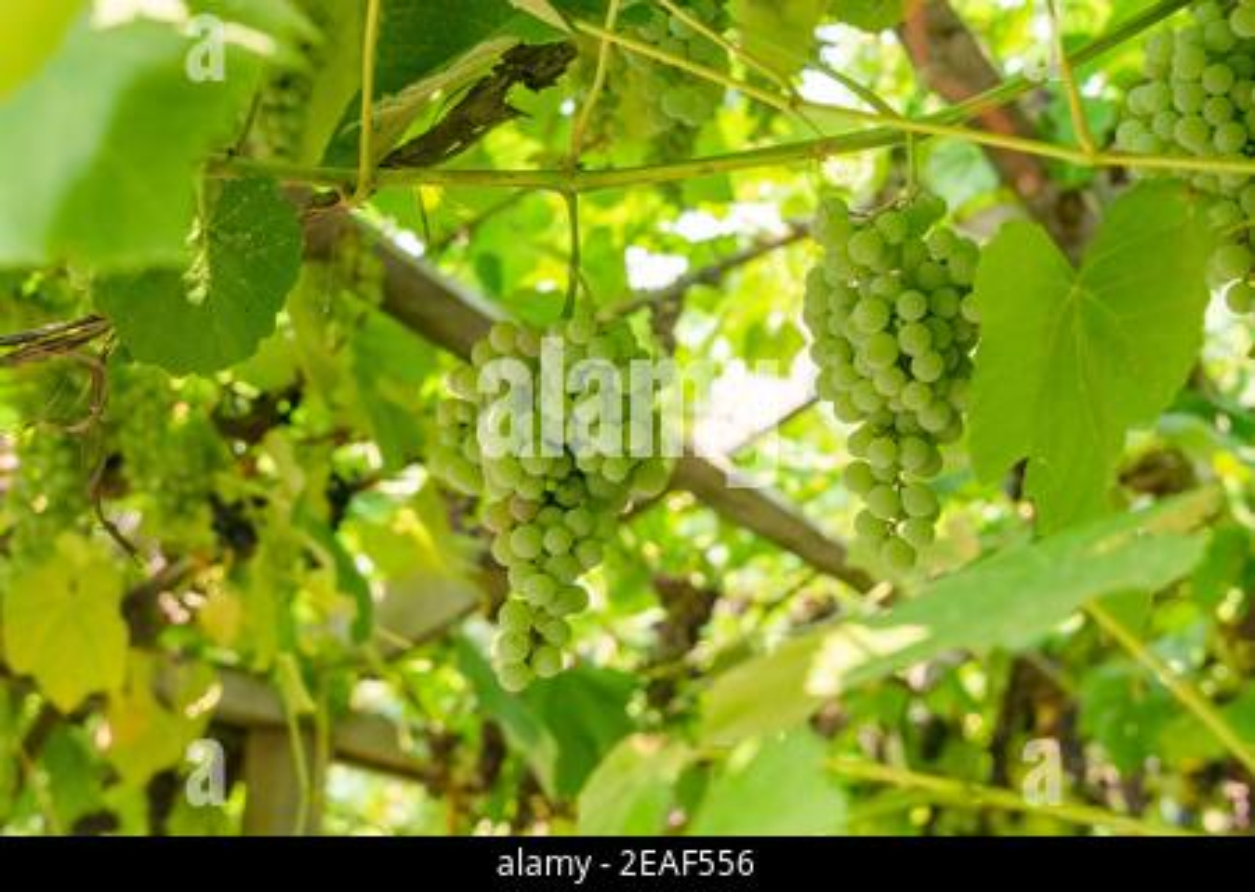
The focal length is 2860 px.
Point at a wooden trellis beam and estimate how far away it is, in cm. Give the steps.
Position in the image: (475, 319)
Opposite edges: (313, 224), (871, 581)
Span in pixels = √((871 - 313)² + (581 - 224)²) = 662 px
Physical span ≈ 49.9 cm
Depth = focal length × physical span / span in pixels = 2860 × 49.9 / 662 = 215.6 cm
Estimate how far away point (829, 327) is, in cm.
133.8
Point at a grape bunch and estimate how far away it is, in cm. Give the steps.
Position in the image: (893, 358)
Opposite edges: (888, 207), (899, 567)
Span in pixels = √((899 - 888)² + (567 - 207)²) = 360 px
Physical span ≈ 16.6 cm
Depth = focal length × physical span / span in pixels = 2860 × 16.6 / 360 = 131.9 cm
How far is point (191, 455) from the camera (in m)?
2.245
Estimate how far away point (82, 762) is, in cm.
285.4
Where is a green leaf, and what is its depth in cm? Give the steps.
Position in the image: (960, 614)
Opposite edges: (704, 714), (1211, 503)
Span in pixels = √((1211 - 704)² + (714 - 503)²) = 549 px
Physical span ≈ 18.6 cm
Depth = focal length × physical span / span in pixels = 2860 × 18.6 / 549 = 96.9 cm
